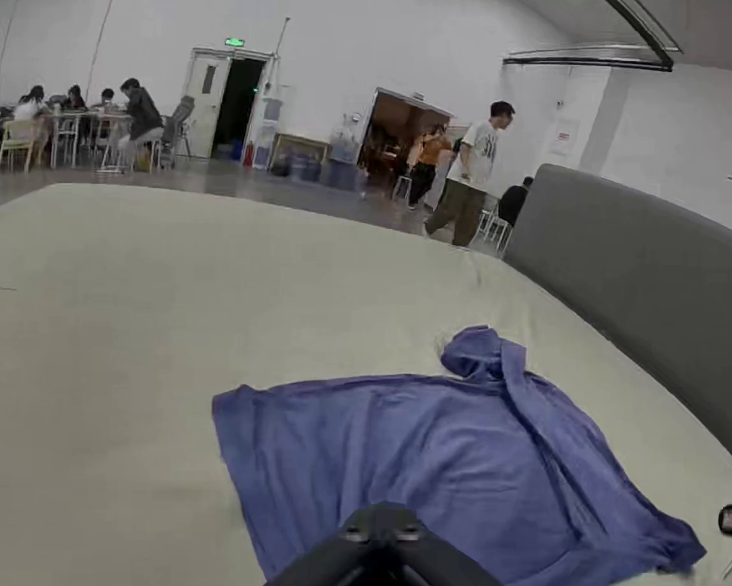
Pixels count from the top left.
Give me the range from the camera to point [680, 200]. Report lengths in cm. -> 493.5 cm
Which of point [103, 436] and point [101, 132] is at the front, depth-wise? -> point [103, 436]
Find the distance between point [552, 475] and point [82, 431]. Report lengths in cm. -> 52.8 cm
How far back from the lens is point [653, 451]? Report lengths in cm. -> 48.3 cm
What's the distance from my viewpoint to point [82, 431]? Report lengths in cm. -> 25.9 cm
